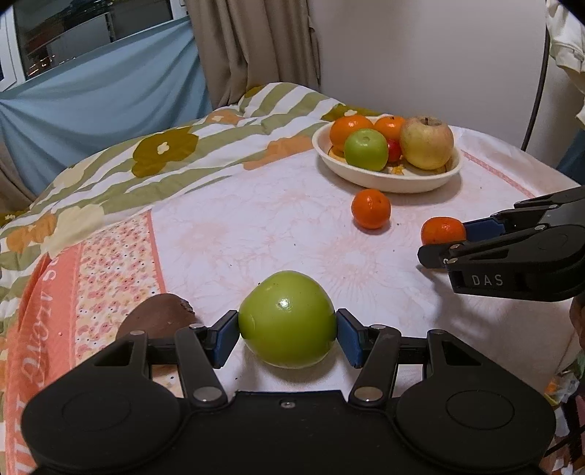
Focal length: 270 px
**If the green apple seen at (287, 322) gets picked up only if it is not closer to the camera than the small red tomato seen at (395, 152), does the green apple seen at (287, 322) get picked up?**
no

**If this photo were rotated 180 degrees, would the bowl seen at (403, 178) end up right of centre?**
no

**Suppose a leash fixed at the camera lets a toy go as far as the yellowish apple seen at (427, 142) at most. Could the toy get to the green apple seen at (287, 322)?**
yes

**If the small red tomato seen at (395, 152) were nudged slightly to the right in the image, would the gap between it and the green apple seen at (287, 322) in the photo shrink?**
no

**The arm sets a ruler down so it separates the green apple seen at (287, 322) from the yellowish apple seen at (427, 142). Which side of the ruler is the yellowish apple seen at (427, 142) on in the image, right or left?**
right

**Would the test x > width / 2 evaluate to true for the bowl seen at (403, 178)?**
yes

